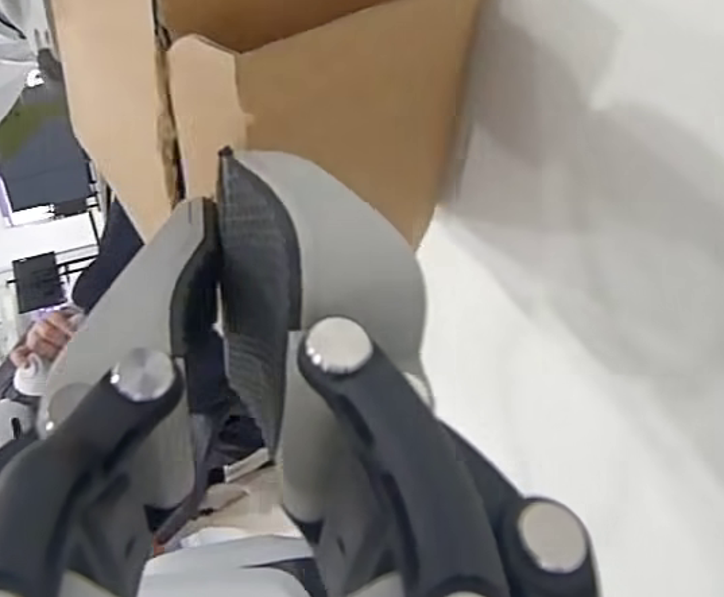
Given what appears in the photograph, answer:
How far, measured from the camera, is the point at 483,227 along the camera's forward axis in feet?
0.569

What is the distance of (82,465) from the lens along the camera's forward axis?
7.3cm

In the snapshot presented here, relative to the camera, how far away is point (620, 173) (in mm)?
125

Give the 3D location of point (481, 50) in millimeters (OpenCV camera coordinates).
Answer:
(28, -58, 146)

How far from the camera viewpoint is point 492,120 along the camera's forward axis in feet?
0.501

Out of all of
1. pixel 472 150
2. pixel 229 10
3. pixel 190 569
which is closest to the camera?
pixel 229 10

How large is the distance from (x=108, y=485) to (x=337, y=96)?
0.276ft

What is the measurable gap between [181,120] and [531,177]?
79mm

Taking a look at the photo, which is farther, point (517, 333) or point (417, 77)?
point (517, 333)

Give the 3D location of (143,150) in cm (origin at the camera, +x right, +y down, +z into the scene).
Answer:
(-5.1, -3.5, 14.2)

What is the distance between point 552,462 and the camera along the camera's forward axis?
0.607ft

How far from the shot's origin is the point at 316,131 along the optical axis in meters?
0.127

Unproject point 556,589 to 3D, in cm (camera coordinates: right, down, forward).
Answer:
(1.9, 2.8, 7.1)

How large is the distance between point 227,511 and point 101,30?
88.0 centimetres

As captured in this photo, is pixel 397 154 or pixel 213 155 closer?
pixel 213 155

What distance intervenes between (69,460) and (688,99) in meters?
0.106

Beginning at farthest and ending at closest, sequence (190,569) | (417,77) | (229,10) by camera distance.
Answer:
1. (190,569)
2. (417,77)
3. (229,10)

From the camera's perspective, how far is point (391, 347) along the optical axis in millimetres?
95

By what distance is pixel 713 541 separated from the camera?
0.140 meters

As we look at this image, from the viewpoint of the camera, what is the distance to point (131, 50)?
4.94 inches

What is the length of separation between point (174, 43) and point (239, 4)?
0.049ft

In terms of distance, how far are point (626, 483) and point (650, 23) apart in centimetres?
10.1

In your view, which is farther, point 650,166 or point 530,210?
point 530,210
